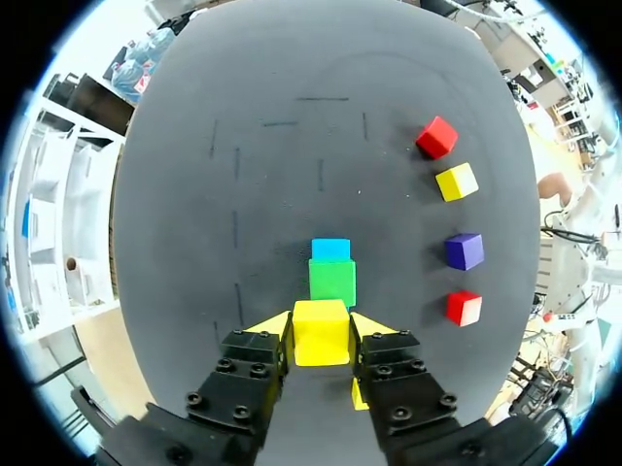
In this image, the depth of the yellow cube near (x=321, y=331) is roughly 10.0 cm.
Measured from the camera, the farther of the blue cube near (x=330, y=249) and the green cube near (x=332, y=280) is the blue cube.
The scene depth at the point at (x=170, y=352) is 18.6 cm.
Relative to the camera, the point at (x=189, y=371) sits at a depth of 18.7 cm.
From the viewpoint of this photo, the point at (x=346, y=142) is 18.7 cm away.
